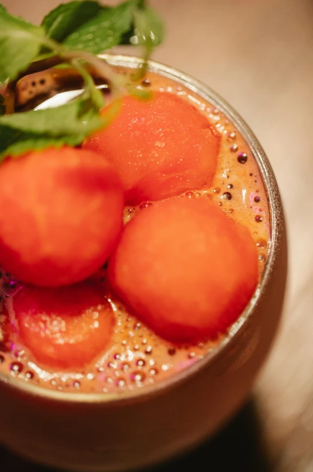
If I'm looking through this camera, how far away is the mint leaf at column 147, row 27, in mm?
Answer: The mint leaf at column 147, row 27 sits about 127 millimeters away.
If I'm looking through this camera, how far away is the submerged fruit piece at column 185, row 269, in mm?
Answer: The submerged fruit piece at column 185, row 269 sits about 126 millimeters away.
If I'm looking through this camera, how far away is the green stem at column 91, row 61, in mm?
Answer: The green stem at column 91, row 61 sits about 127 millimeters away.
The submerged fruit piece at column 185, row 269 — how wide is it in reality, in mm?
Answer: Just about 25 millimeters.
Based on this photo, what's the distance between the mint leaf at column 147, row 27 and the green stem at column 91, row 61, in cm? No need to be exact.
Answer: Around 1 centimeter.
